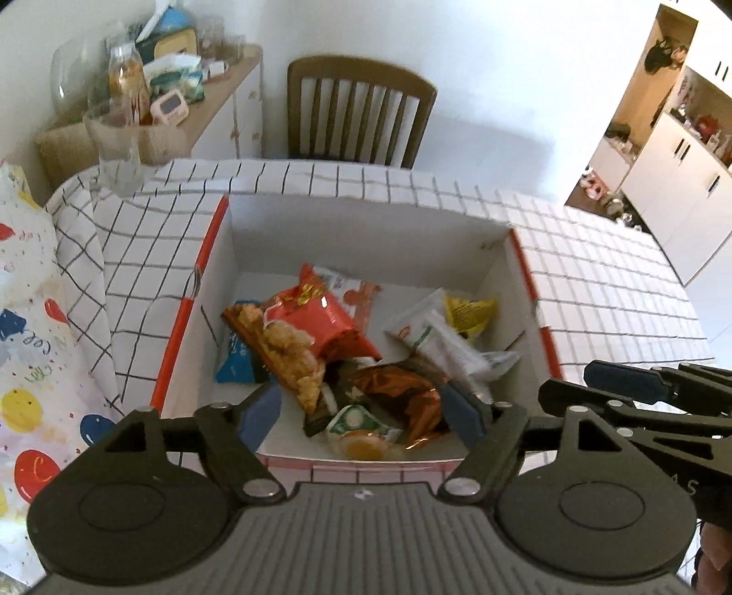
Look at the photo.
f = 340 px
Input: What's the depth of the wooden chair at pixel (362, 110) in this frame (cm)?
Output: Around 92.3 cm.
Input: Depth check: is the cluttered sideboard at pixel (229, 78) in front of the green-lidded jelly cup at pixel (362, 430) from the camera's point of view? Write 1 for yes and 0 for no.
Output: 0
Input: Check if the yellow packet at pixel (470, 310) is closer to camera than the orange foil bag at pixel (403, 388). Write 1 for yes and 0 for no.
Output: 0
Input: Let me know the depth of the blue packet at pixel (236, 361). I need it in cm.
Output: Around 26.6 cm.
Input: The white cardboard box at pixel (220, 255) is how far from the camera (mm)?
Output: It's roughly 271 mm from the lens.
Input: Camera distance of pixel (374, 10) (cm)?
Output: Close to 68.6 cm.
